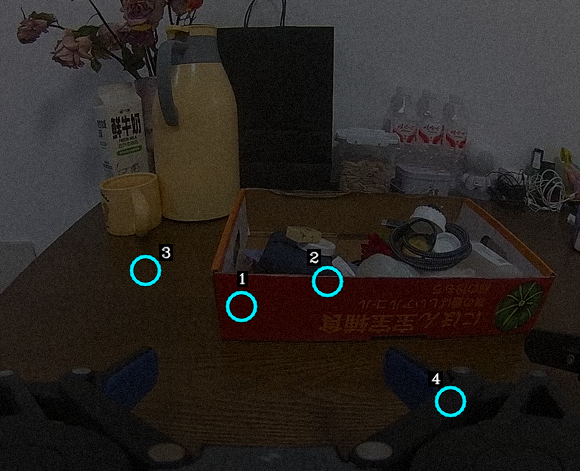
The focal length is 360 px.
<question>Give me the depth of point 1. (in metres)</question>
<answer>0.283 meters</answer>
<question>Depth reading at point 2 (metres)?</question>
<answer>0.272 meters</answer>
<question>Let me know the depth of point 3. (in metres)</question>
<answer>0.413 meters</answer>
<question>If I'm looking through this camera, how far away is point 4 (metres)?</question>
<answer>0.075 meters</answer>
